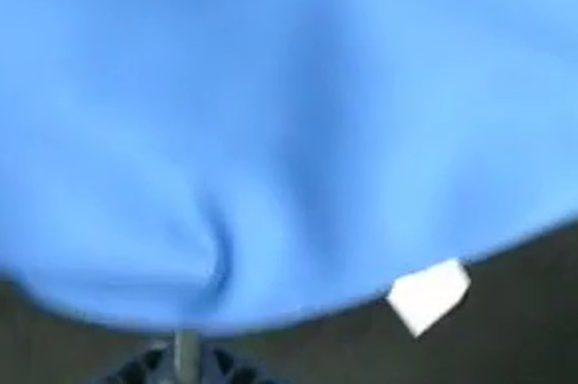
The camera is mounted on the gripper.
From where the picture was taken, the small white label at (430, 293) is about 19 centimeters away.
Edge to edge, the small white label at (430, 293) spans 1 centimeter.
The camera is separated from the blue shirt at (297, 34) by 17 centimeters.
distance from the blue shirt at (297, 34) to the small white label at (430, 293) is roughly 6 centimeters
